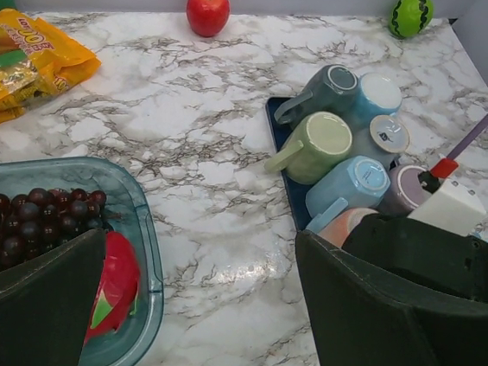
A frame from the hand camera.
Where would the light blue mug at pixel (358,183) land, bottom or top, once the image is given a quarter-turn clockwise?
bottom
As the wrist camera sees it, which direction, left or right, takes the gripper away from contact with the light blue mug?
left
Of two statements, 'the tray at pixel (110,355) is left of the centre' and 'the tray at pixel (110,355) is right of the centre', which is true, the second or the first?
the first
